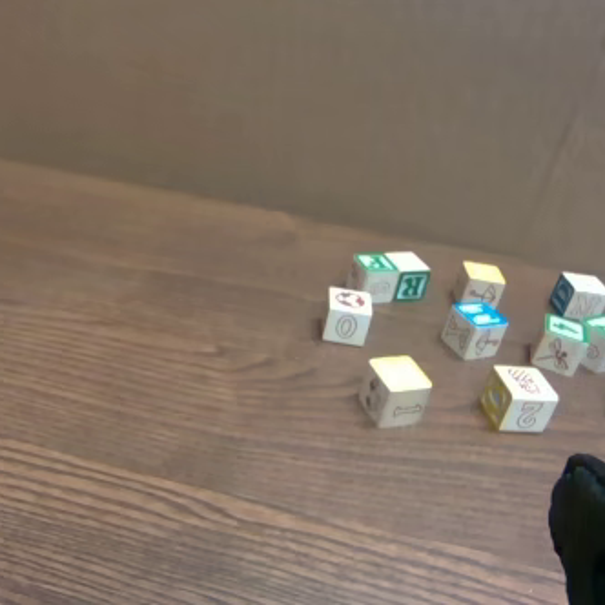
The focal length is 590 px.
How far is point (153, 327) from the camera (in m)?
0.421
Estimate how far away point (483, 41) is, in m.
0.523
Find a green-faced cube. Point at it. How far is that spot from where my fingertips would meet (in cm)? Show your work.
Where the fingertips would meet: at (231, 488), depth: about 9.5 cm
Green-faced cube: at (562, 347), depth: about 42.3 cm
Ahead = object depth - fingertip depth = 42.3 - 9.5 = 32.8 cm
Right of the fingertips: about 23.4 cm
Down from the fingertips: about 1.5 cm
Distance = sqrt(ahead^2 + right^2 + down^2) = sqrt(32.8^2 + 23.4^2 + 1.5^2) = 40.3 cm
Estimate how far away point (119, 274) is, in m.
0.478
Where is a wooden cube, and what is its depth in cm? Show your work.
Position in the image: (396, 392)
Edges: (359, 391), (430, 391)
Span in the image = 430 - 359 = 71 px
True span: about 4.2 cm
Distance = focal length * true span / span in the image = 590 * 4.2 / 71 = 34.9 cm
